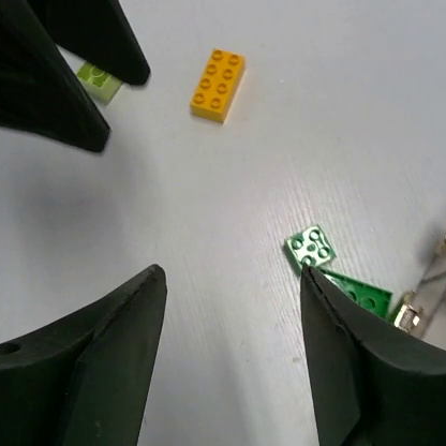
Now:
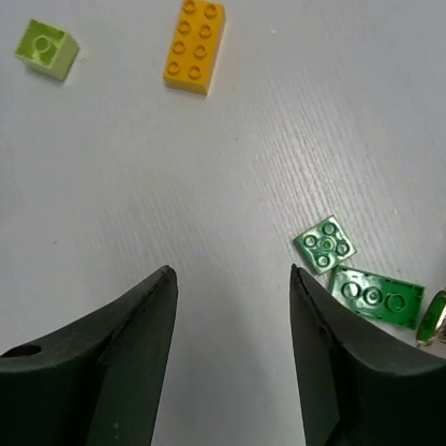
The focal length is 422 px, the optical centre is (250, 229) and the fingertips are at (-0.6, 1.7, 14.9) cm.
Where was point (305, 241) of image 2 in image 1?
[293, 244]
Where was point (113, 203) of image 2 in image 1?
[134, 204]
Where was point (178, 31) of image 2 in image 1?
[206, 71]
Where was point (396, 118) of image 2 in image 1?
[375, 155]
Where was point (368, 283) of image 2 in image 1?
[344, 286]
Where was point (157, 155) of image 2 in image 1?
[176, 168]
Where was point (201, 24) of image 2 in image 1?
[225, 68]
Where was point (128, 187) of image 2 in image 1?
[149, 192]
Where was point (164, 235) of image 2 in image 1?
[174, 233]
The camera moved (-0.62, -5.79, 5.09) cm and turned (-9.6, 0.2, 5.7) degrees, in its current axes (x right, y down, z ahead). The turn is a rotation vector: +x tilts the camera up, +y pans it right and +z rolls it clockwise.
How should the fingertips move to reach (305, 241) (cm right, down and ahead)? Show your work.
Same point in image 1: (293, 244)
Lens distortion: small
Without the rotation = (293, 244) rotated by (9.6, -0.2, -5.7) degrees = (290, 169)
Shift in y = 169 - 241 = -72 px
Pixels from centre = 169 - 229 = -60 px
Depth = (focal length * move down - pixels from centre * move ahead) / shift = (422 * (-5.79) - (-60) * 5.09) / (-72) = (-2443.38 - (-305.4)) / (-72) = -2137.98 / (-72) = 29.7 cm
Right of the camera = (x - centre x) * depth / focal length = (305 - 250) * 29.7 / 422 = 3.9 cm
Down from the camera = (y - centre y) * depth / focal length = (241 - 229) * 29.7 / 422 = 0.8 cm
From the fingertips = (right, down, depth) - fingertips = (3.9, 0.8, 29.7) - (-0.6, 1.7, 14.9) = (4.5, -0.9, 14.8) cm
Between the fingers? no
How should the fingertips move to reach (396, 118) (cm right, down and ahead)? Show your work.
Same point in image 1: (375, 155)
Lens distortion: small
Without the rotation = (375, 155) rotated by (9.6, -0.2, -5.7) degrees = (367, 67)
Shift in y = 67 - 118 = -51 px
Pixels from centre = 67 - 229 = -162 px
Depth = (focal length * move down - pixels from centre * move ahead) / shift = (422 * (-5.79) - (-162) * 5.09) / (-51) = (-2443.38 - (-824.58)) / (-51) = -1618.8 / (-51) = 31.7 cm
Right of the camera = (x - centre x) * depth / focal length = (396 - 250) * 31.7 / 422 = 11.0 cm
Down from the camera = (y - centre y) * depth / focal length = (118 - 229) * 31.7 / 422 = -8.3 cm
From the fingertips = (right, down, depth) - fingertips = (11.0, -8.3, 31.7) - (-0.6, 1.7, 14.9) = (11.6, -10.0, 16.8) cm
Between the fingers? no
